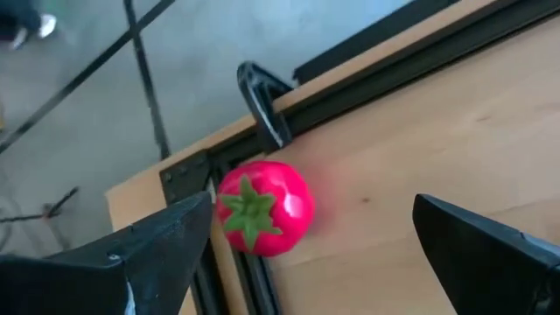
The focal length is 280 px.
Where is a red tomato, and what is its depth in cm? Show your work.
Location: (265, 205)
Endpoints: (247, 163), (283, 252)
Apparent size = √((283 - 247)² + (252 - 163)²) = 96 px
True size ≈ 6.4 cm
Distance = focal length · true size / apparent size = 280 · 6.4 / 96 = 18.7 cm
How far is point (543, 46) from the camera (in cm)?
16.9
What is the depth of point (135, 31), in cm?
167.7
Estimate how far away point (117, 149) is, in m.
1.700
